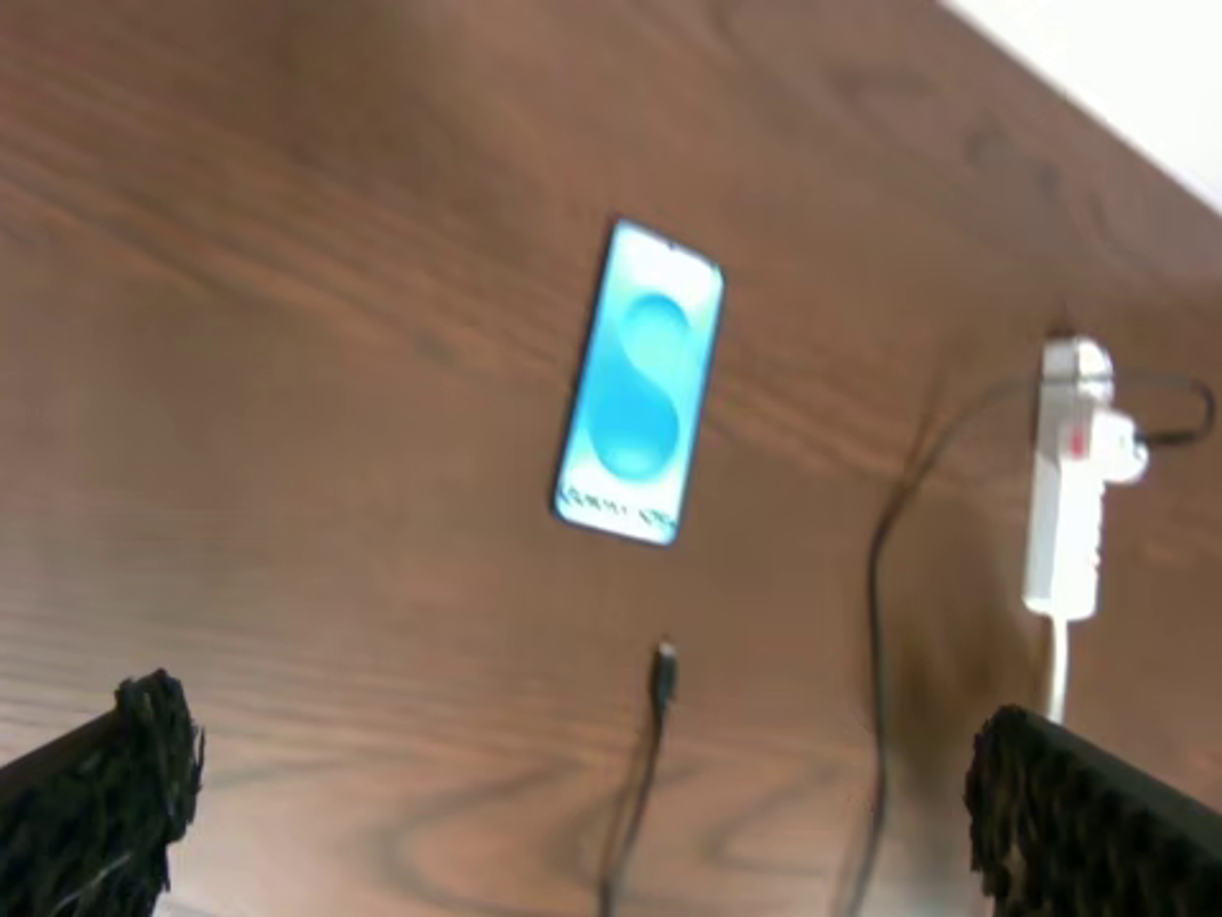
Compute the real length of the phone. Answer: About 0.157 metres
